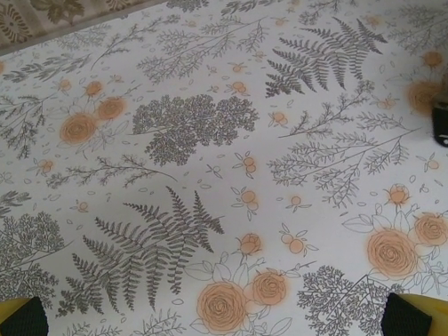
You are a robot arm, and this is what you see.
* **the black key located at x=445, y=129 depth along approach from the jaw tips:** 10 inches
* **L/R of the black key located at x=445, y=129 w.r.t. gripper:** Right
